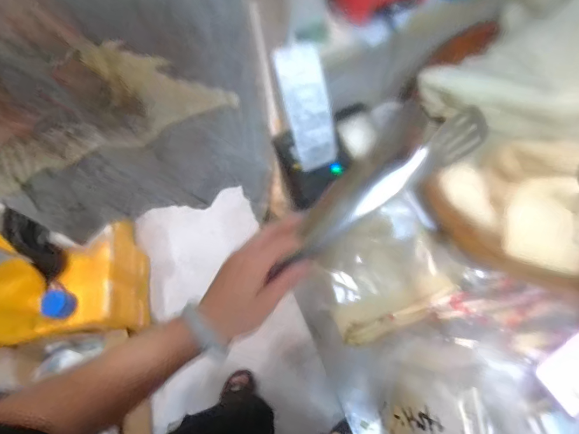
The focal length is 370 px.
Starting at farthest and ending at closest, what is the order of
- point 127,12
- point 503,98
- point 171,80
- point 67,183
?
1. point 67,183
2. point 503,98
3. point 171,80
4. point 127,12

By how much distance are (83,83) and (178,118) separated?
0.123m

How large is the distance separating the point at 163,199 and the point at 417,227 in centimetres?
45.4

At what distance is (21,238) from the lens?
43.82 inches

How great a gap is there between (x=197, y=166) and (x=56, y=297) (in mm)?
781

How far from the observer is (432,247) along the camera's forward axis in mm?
593

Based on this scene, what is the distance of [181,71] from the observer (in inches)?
18.93

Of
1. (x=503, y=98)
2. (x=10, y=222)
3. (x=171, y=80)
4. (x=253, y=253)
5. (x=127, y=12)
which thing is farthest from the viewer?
(x=10, y=222)

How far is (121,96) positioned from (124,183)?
0.635 feet

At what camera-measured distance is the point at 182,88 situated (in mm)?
503

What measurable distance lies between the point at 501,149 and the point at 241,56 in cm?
39.5

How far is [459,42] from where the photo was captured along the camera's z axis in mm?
631

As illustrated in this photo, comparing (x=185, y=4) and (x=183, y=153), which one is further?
(x=183, y=153)

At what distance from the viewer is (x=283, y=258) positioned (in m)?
0.356

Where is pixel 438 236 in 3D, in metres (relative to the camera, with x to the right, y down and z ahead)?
(0.245, 0.031, 0.596)

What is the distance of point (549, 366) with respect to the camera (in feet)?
1.657

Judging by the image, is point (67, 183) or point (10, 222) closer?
point (67, 183)

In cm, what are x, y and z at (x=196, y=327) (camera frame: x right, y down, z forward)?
(-8.2, 9.8, 33.2)

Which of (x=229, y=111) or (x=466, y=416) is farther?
(x=229, y=111)

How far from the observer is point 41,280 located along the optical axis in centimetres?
108.7

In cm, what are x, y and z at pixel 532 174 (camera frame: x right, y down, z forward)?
(35.1, -6.2, 51.5)

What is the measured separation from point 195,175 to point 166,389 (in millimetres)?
906

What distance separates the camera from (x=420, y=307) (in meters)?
0.570
